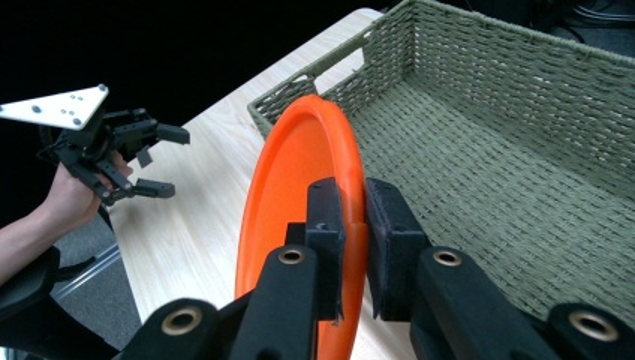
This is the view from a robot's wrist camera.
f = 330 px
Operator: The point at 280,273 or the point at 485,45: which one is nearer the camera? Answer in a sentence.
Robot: The point at 280,273 is nearer.
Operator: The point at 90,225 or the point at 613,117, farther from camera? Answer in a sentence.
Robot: The point at 90,225 sits farther back.
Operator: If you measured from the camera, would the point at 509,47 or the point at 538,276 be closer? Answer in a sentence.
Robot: Pretty sure it's the point at 538,276.
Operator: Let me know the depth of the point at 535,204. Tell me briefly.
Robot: Looks like 33.8 cm.
